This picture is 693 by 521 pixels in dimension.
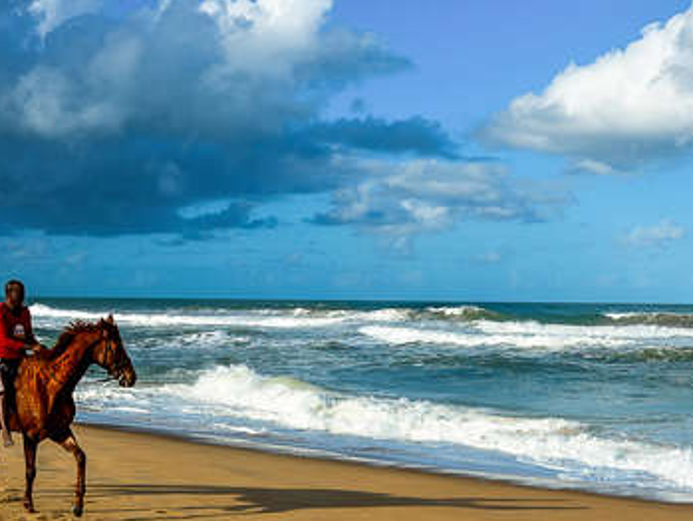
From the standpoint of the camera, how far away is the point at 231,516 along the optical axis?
7422 mm

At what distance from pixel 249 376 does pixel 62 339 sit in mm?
12978

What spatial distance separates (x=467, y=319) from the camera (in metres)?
55.3

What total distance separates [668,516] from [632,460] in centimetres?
331

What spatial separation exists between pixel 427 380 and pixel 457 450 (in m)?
8.94

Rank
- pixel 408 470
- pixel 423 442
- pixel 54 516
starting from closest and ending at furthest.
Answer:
pixel 54 516 → pixel 408 470 → pixel 423 442

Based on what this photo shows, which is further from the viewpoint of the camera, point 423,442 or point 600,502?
point 423,442

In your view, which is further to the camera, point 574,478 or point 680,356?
point 680,356

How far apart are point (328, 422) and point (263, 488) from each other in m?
6.49

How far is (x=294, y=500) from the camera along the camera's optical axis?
8.27 metres

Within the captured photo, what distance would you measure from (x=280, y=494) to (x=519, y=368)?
658 inches

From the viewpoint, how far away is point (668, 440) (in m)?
12.8

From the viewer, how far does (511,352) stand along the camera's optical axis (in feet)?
95.8

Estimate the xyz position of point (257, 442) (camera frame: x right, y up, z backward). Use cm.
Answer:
(-138, -281, -1269)

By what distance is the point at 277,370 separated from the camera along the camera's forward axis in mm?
23405

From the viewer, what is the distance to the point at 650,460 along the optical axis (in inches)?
451

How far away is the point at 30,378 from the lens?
7052 mm

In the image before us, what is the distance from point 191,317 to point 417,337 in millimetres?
27660

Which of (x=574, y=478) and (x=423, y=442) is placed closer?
(x=574, y=478)

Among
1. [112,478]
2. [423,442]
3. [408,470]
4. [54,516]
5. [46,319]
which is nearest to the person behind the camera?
[54,516]

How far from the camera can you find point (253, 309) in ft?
257

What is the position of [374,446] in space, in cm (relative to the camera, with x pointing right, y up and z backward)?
(43, -290, -1293)

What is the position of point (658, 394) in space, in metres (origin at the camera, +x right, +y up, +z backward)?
(7.02, -3.04, -19.08)
